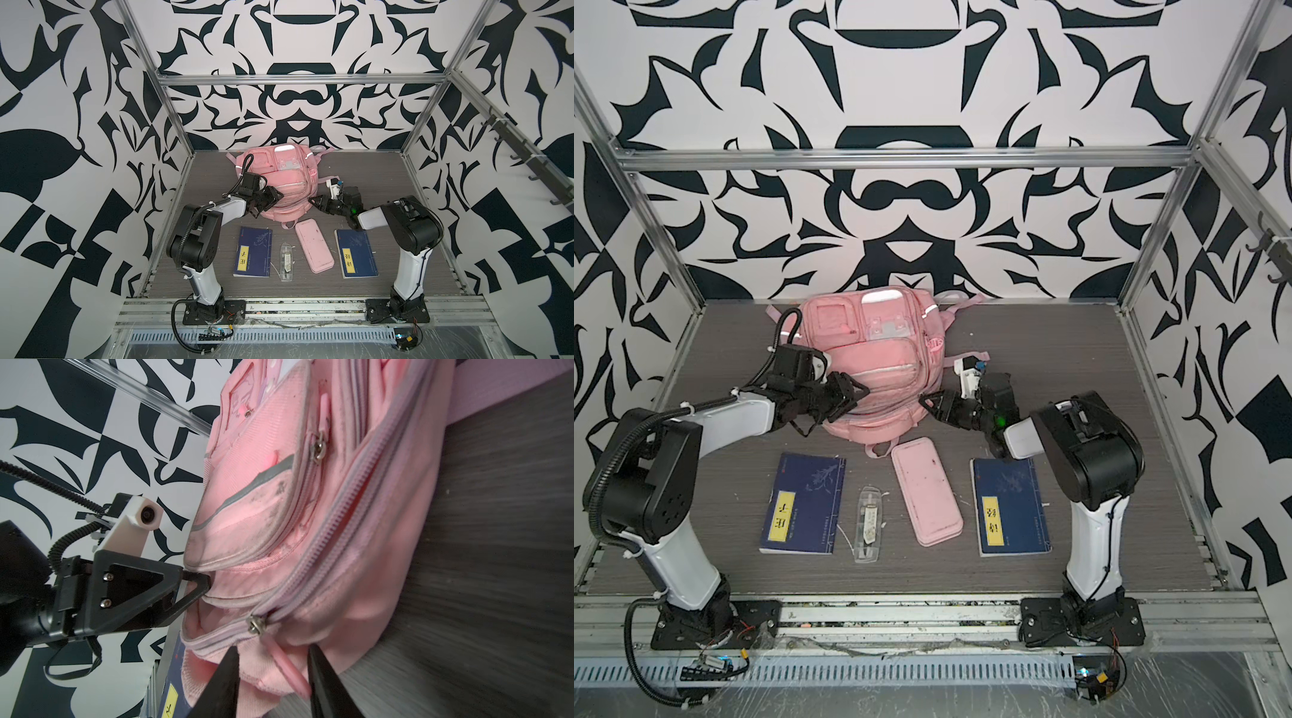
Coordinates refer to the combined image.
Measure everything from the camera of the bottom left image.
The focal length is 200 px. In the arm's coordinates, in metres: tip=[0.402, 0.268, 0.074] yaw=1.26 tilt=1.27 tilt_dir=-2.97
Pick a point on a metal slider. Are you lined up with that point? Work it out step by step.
Metal slider: pixel (256, 625)
Where the gripper would land if lowered vertically: (272, 654)
Gap right in the image ≈ 0.003 m
Gap up in the image ≈ 0.010 m
Image right, in the arm's axes = (cos(yaw), sin(yaw)) = (cos(1.26), sin(1.26)) = (0.306, 0.952)
Image up, in the arm's axes = (-sin(yaw), cos(yaw)) = (-0.952, 0.306)
Move = gap right × image right + gap up × image up = 0.003 × (0.306, 0.952) + 0.010 × (-0.952, 0.306) = (-0.009, 0.006) m
Goal = tip + move = (0.402, 0.268) + (-0.009, 0.006) = (0.393, 0.274) m
Distance to move = √((-0.009)² + 0.006²) = 0.011 m
Lined up (within 0.02 m)? 0.011 < 0.02, so yes
